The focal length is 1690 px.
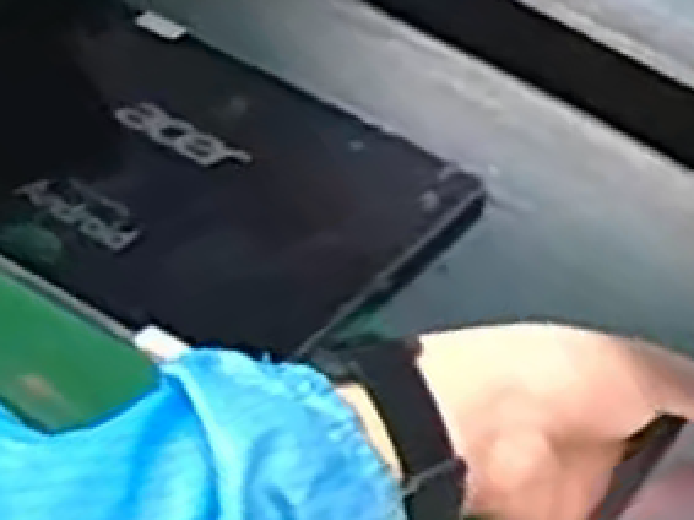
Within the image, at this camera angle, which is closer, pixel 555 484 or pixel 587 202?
pixel 555 484

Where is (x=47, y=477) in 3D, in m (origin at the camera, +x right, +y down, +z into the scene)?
(-0.076, 0.056, 0.443)

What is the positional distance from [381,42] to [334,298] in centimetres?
19.4

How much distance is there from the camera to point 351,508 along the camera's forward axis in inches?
19.22

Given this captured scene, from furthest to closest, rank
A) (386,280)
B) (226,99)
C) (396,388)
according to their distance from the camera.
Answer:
1. (226,99)
2. (386,280)
3. (396,388)

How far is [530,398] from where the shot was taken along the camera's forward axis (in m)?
0.54

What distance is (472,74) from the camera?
0.84m

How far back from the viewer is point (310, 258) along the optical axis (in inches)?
28.25

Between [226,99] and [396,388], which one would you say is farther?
[226,99]

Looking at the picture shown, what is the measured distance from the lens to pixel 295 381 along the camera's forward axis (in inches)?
20.01

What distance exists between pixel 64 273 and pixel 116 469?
0.894 ft

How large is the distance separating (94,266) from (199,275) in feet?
0.14

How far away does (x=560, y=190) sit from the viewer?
0.75 meters

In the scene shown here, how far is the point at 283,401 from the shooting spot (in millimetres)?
492

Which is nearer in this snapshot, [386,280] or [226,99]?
[386,280]

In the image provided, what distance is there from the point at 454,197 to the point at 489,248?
31mm

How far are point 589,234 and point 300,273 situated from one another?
0.416 ft

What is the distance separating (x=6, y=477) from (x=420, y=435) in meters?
0.14

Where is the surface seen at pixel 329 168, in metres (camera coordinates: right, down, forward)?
(-0.007, -0.040, 0.751)

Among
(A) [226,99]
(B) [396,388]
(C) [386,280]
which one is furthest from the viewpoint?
(A) [226,99]

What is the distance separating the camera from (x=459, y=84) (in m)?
0.83

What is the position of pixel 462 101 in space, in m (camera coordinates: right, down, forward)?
(0.056, -0.076, 0.813)

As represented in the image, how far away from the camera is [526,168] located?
0.77 meters
